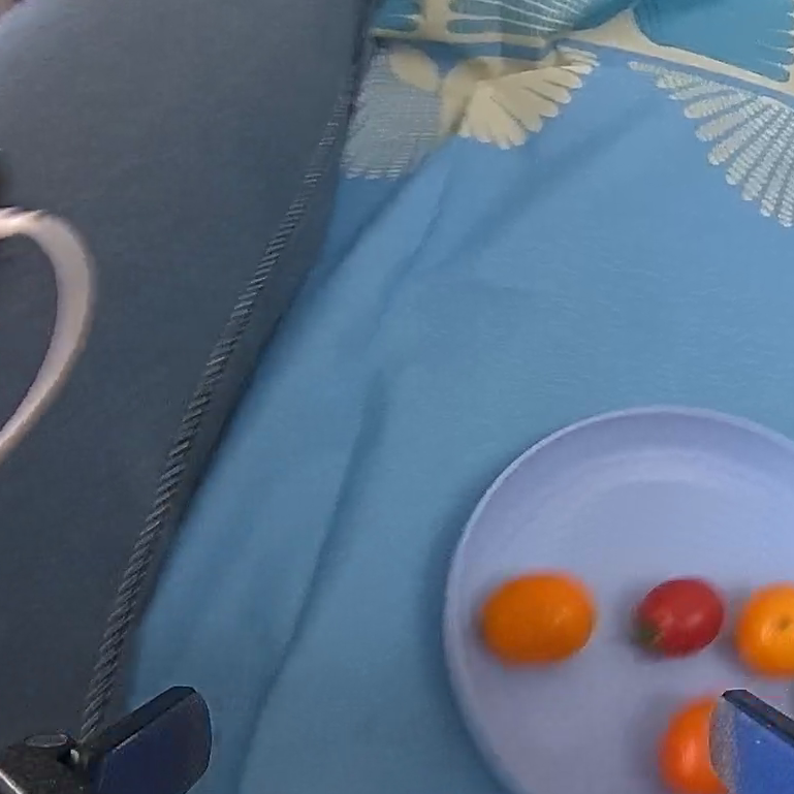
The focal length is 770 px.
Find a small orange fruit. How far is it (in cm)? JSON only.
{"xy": [535, 620], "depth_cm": 26.6}
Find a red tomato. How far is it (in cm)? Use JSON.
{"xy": [678, 620], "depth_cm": 27.2}
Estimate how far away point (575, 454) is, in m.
0.314
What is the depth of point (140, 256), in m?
0.249
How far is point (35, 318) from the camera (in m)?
0.192
